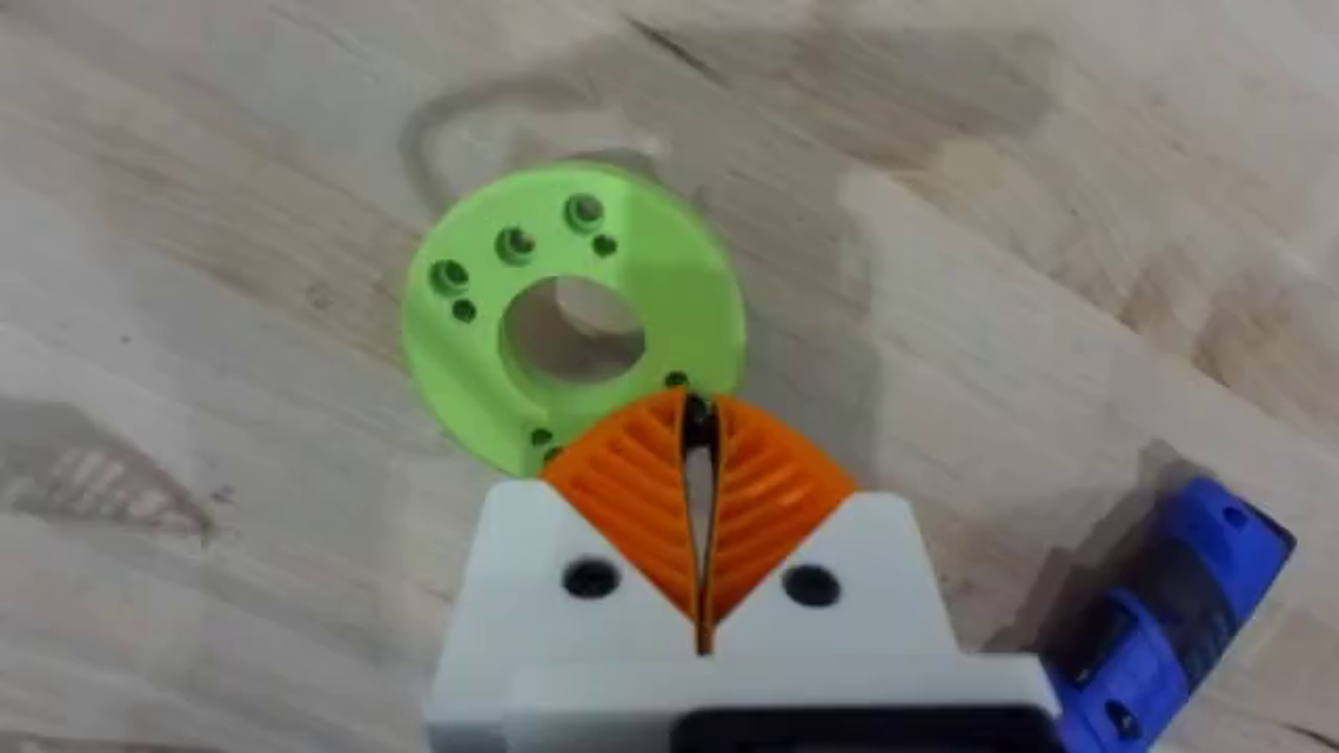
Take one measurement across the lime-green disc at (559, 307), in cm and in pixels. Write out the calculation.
Real size ~ 9.4 cm
Edges: (410, 370), (719, 241)
Apparent size = sqrt((719 - 410)**2 + (370 - 241)**2) = 335 px
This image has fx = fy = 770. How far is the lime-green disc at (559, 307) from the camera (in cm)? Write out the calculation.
Distance from the camera = focal length * real size / apparent size = 770 * 9.4 / 335 = 21.6 cm
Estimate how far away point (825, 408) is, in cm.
28.1
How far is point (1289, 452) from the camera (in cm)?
29.7
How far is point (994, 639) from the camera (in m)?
0.314
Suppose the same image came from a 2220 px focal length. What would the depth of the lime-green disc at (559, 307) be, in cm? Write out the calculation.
Distance from the camera = focal length * real size / apparent size = 2220 * 9.4 / 335 = 62.3 cm
